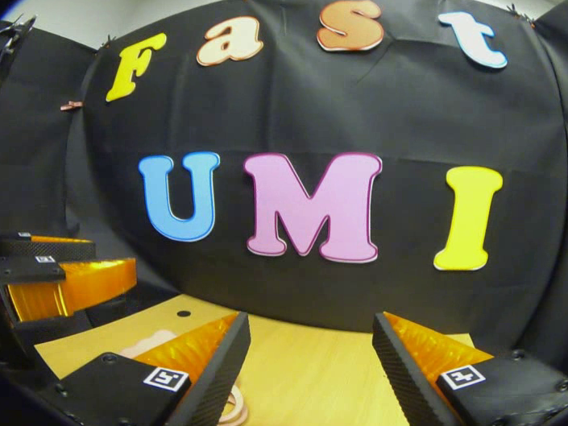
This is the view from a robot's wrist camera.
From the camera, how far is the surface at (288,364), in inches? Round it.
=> Around 23 in.
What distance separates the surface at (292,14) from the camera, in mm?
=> Around 592 mm.
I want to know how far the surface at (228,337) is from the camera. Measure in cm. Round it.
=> Around 11 cm.
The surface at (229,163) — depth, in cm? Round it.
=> Around 71 cm.
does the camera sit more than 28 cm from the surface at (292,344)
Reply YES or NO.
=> YES.
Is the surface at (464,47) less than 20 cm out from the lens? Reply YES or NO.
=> NO.
